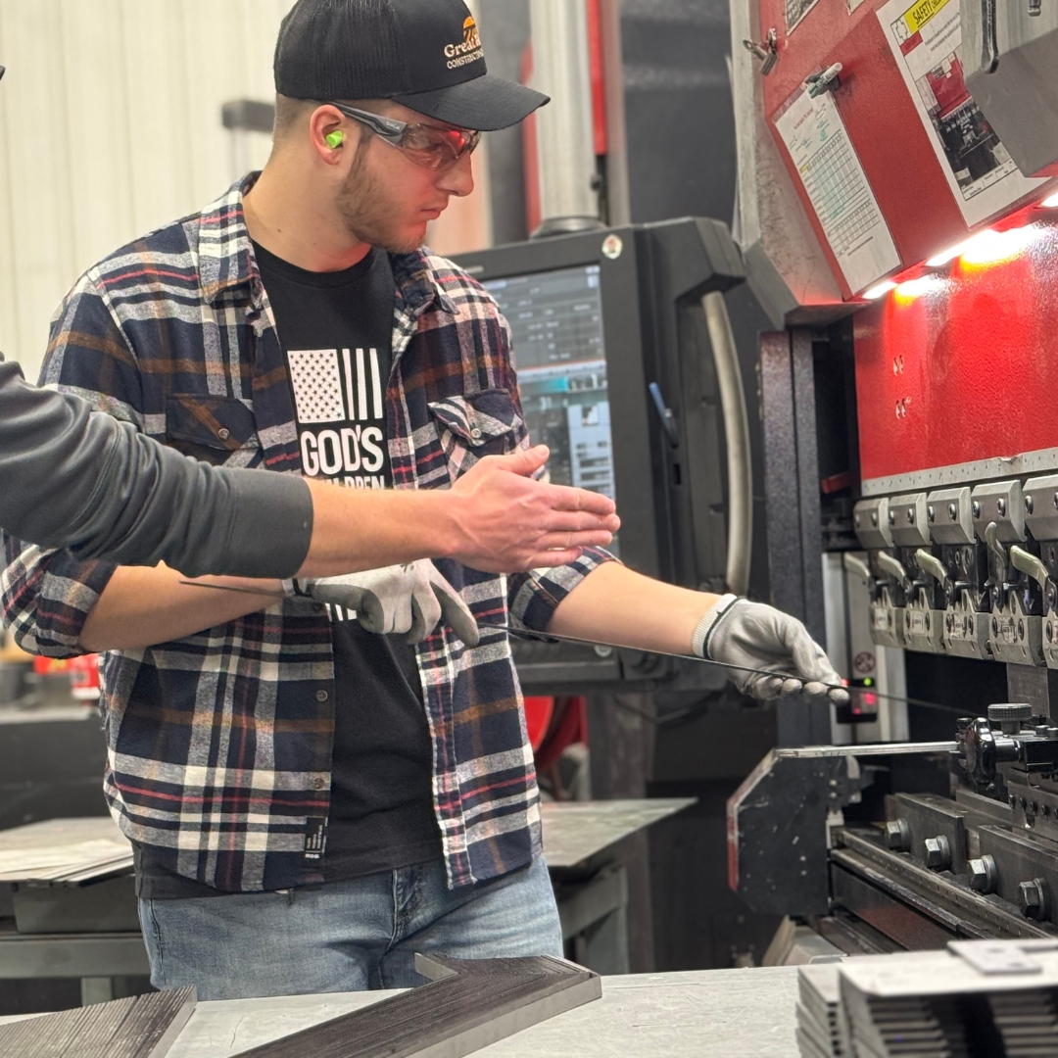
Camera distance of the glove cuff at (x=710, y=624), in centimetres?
That's 237.9 cm.
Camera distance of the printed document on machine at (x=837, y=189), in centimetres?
That's 257.0 cm.
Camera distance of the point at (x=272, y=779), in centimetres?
That's 227.4 cm.
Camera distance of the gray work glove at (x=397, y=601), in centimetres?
That's 214.2 cm.
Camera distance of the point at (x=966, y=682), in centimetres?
That's 269.7 cm.
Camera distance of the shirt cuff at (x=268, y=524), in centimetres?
That's 198.3 cm.
